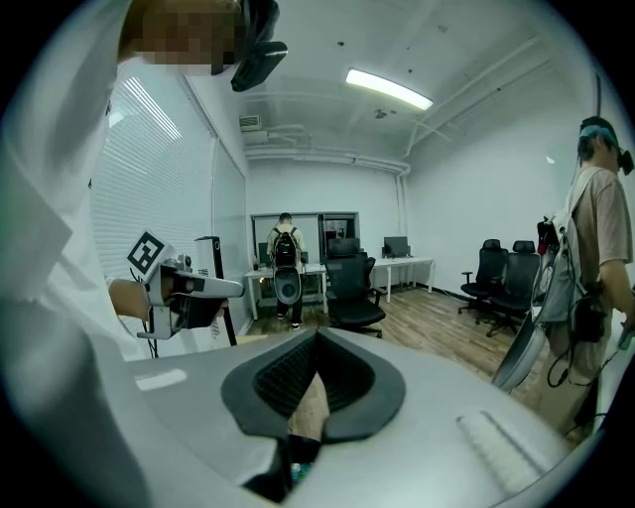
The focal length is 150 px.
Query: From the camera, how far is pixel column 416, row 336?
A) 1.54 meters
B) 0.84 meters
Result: A
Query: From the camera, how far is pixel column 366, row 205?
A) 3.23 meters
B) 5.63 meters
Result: A
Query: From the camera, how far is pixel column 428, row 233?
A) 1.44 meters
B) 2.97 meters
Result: B
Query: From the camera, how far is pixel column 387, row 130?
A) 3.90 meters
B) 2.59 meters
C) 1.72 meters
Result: B
